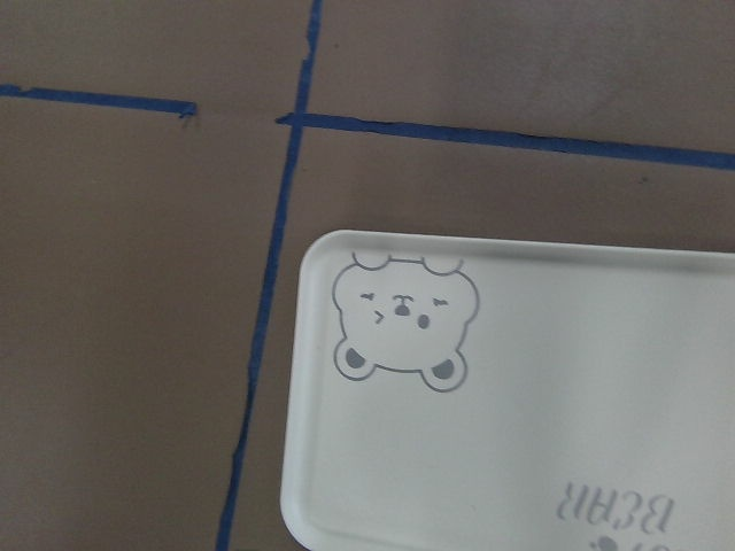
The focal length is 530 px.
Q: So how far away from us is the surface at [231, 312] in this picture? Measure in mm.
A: 404mm.
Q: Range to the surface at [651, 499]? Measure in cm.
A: 32.5cm.
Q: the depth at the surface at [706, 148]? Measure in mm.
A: 332mm.
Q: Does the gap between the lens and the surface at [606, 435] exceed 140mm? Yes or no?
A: Yes.
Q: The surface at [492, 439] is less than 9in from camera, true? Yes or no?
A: No.
